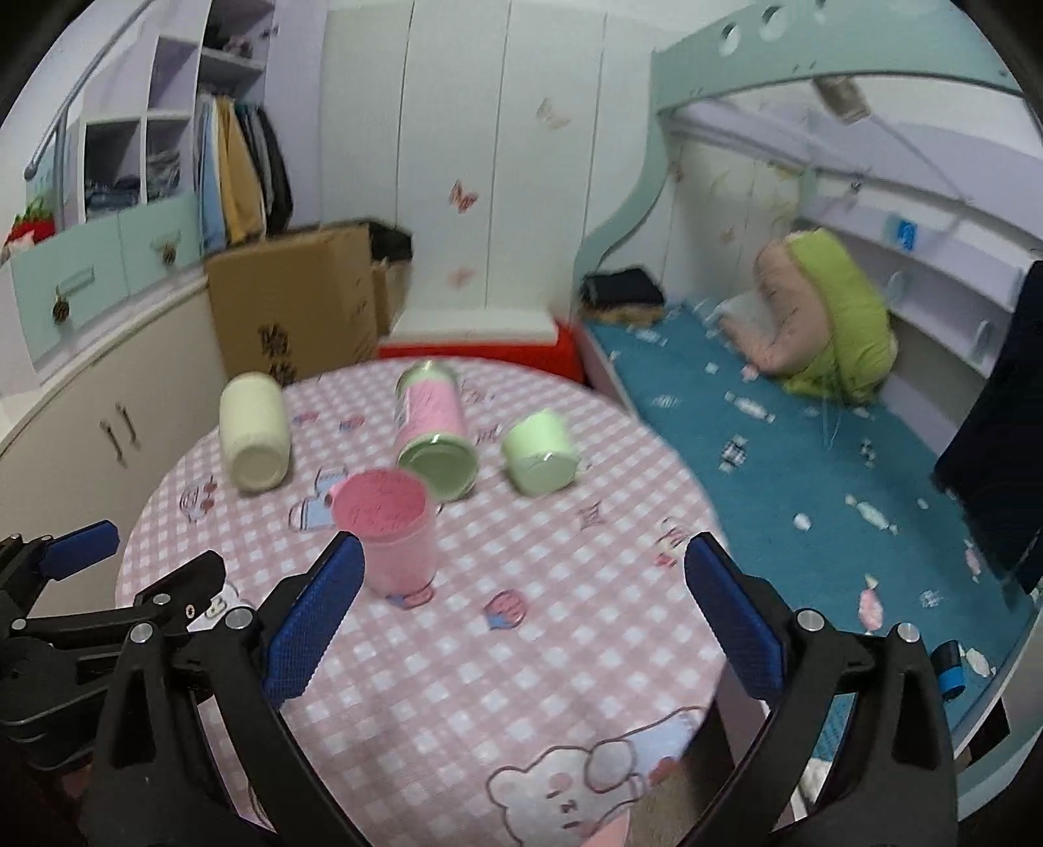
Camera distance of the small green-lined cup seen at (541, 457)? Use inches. 12.7 in
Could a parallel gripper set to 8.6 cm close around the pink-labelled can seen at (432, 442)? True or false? true
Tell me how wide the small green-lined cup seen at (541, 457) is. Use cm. 5.8 cm
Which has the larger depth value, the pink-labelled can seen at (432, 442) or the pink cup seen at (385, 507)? the pink-labelled can
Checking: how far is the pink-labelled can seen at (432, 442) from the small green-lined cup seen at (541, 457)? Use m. 0.087 m
